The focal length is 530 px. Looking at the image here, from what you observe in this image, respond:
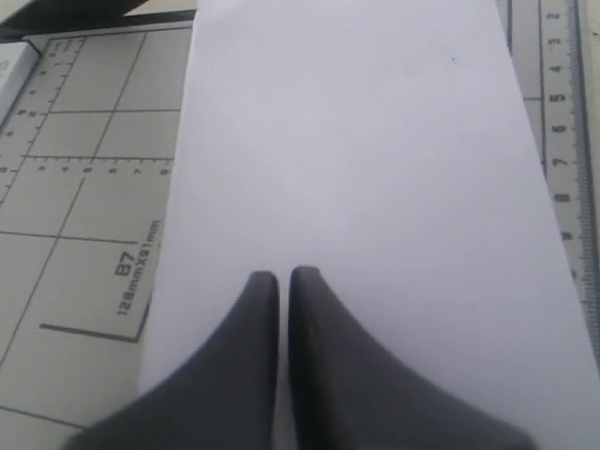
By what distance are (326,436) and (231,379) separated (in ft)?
0.05

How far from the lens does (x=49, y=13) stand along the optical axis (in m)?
0.22

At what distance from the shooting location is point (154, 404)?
0.215 feet

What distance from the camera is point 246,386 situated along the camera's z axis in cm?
7.1

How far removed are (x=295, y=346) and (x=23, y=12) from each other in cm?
19.6

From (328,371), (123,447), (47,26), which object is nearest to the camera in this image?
(123,447)

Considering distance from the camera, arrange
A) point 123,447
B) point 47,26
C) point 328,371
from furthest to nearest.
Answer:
1. point 47,26
2. point 328,371
3. point 123,447

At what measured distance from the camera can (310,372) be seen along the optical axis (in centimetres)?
8.4

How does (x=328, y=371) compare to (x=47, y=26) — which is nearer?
(x=328, y=371)

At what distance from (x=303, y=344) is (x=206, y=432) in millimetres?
37

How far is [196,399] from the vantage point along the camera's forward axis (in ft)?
0.22

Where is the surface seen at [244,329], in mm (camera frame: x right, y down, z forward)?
(-9, 17, 90)

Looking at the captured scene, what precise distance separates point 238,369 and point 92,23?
0.20 m

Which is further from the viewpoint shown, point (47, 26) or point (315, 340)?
point (47, 26)

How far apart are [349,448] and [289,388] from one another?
0.07m

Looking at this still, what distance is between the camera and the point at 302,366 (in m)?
0.09

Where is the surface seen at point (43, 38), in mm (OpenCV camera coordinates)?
(-112, -82, 225)

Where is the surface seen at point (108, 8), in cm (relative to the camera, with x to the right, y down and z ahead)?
(-8.1, -9.2, 21.8)

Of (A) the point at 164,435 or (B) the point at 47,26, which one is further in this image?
(B) the point at 47,26

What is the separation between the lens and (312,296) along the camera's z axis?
0.342 ft

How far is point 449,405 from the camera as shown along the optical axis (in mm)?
68

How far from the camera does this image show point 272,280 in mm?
113
